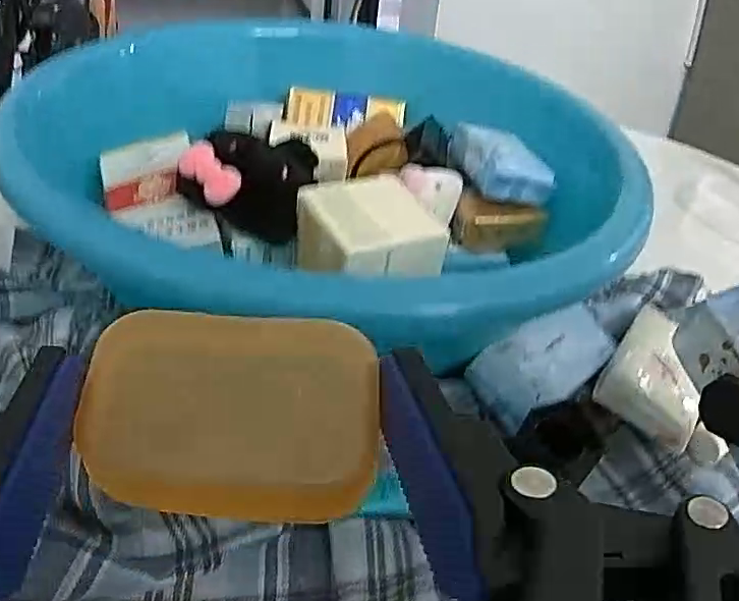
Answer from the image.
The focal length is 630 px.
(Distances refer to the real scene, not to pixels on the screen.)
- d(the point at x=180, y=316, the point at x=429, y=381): 5.3 cm.
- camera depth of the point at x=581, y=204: 33.1 cm.
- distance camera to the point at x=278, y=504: 11.3 cm.
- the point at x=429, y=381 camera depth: 11.5 cm.
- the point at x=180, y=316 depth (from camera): 12.7 cm.
